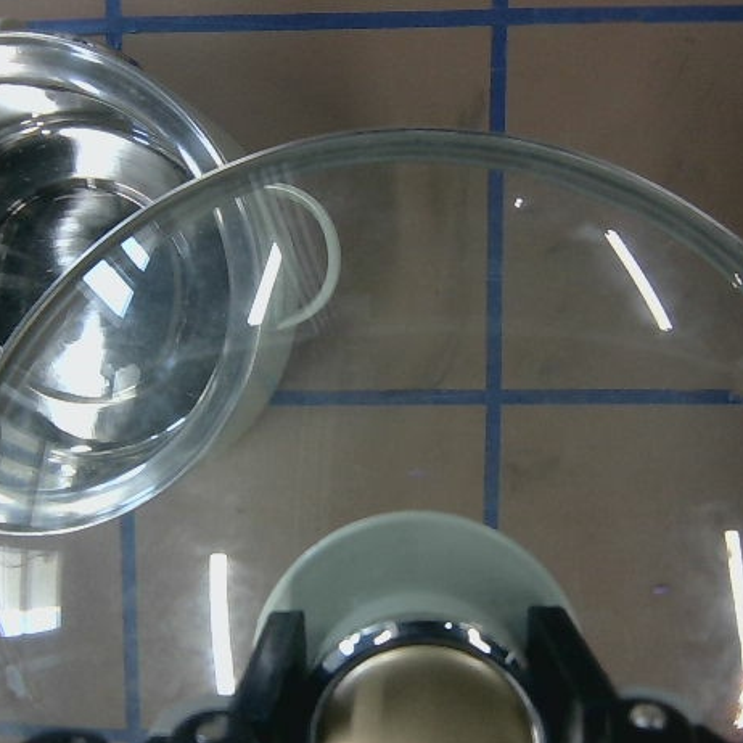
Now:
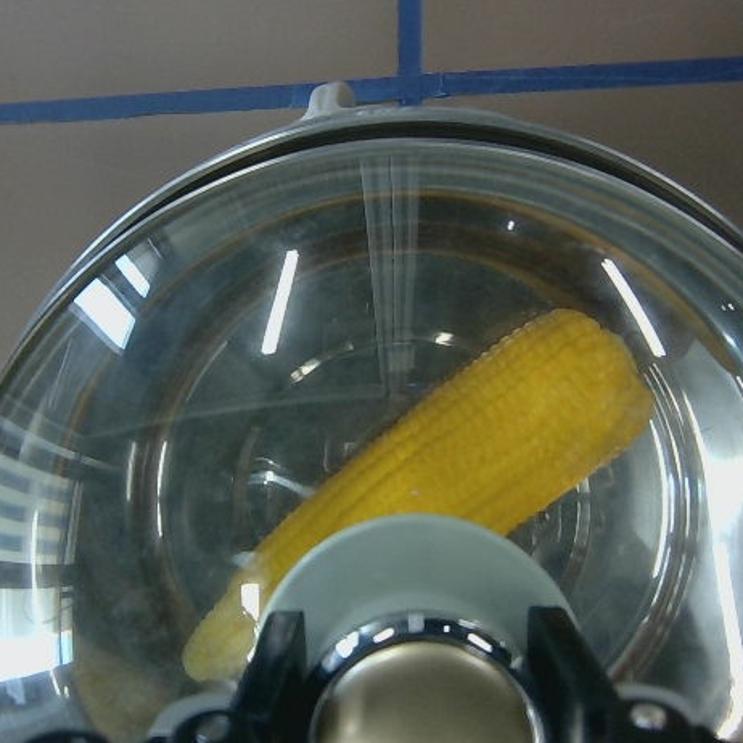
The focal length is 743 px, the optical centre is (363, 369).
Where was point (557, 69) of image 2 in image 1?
[210, 17]
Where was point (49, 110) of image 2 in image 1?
out of view
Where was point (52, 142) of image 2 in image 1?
out of view
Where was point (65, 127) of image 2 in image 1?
out of view
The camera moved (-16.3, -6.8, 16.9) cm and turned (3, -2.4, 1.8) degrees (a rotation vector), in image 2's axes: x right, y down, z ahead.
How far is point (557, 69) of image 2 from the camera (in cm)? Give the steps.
Same point in image 1: (210, 17)
Lens distortion: small
Without the rotation = (210, 17) rotated by (-3, 2.4, -1.8) degrees = (235, 70)
Shift in x = 235 − 557 = -322 px
Pixels from centre = 235 − 363 = -128 px
Depth = (focal length × move right − pixels from centre × move ahead) ÷ shift = (743 × (-16.3) − (-128) × 16.9) ÷ (-322) = (-12110.9 − (-2163.2)) ÷ (-322) = -9947.7 ÷ (-322) = 30.9 cm
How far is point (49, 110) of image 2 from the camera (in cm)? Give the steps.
Same point in image 1: out of view, so can't triangulate
Depth ≈ 32.3 cm
